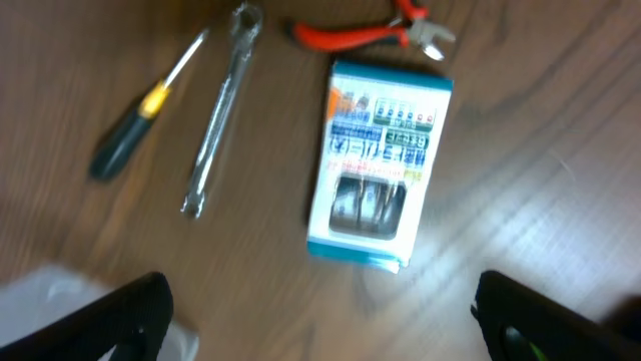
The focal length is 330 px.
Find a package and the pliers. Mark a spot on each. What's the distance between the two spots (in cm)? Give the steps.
Package: pixel (388, 103), depth ≈ 20.6 cm
Pliers: pixel (411, 29), depth ≈ 20.8 cm
Difference across the image ≈ 5.1 cm
Depth difference = 20.8 - 20.6 = 0.2 cm
Straight-line distance = sqrt(difference across the image^2 + depth difference^2) = sqrt(5.1^2 + 0.2^2) = 5.1 cm
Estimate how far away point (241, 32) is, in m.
0.227
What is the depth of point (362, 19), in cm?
21.5
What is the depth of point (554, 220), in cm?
23.6
